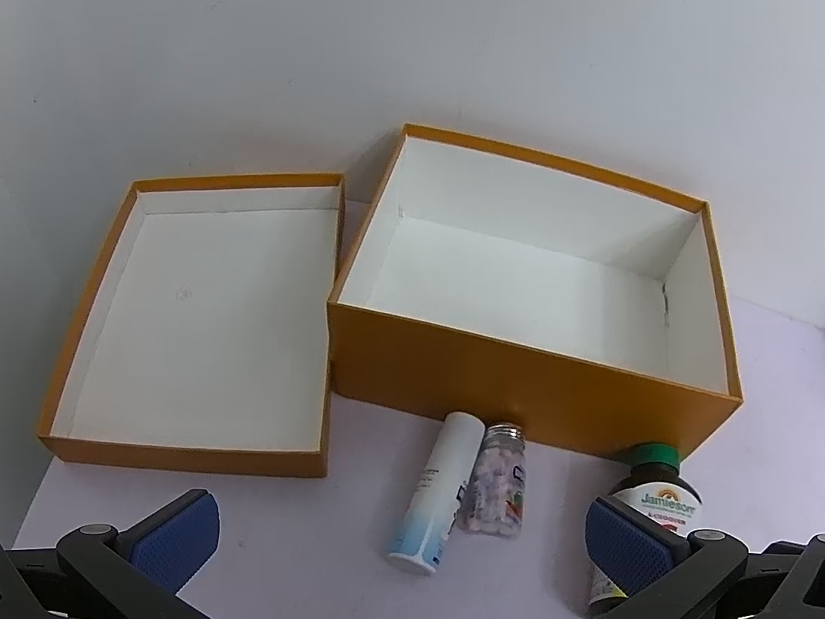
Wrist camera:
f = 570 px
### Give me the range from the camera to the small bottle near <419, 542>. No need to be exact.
about 17 in

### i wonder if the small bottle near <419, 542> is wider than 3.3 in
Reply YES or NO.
NO

